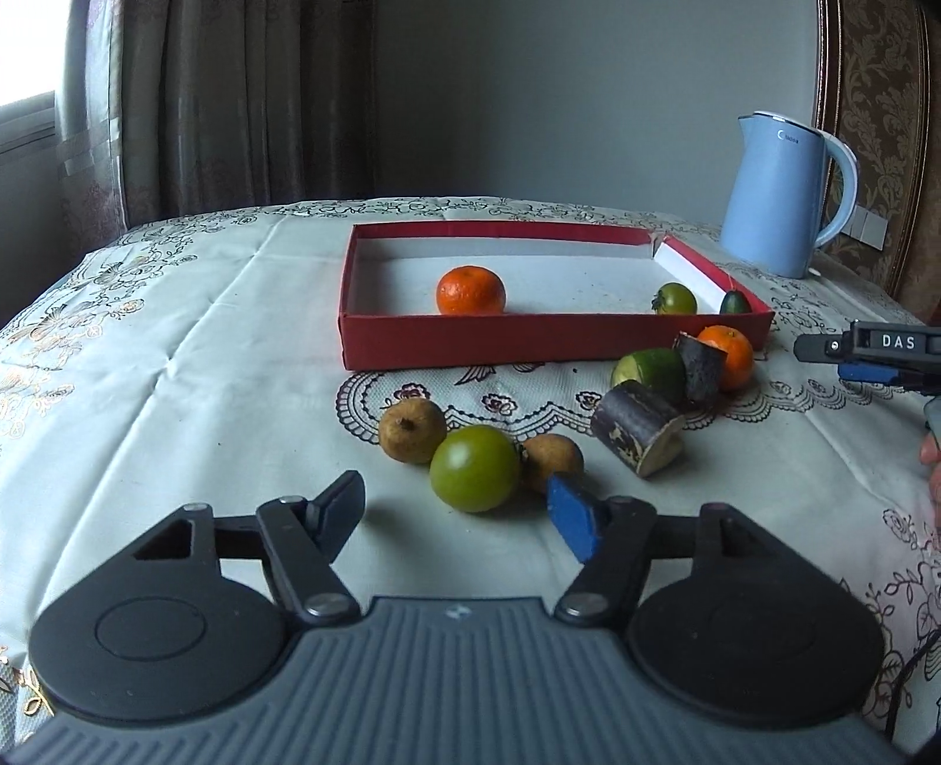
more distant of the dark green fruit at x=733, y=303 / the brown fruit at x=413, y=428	the dark green fruit
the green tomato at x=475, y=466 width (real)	0.032 m
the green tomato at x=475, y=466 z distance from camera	0.153 m
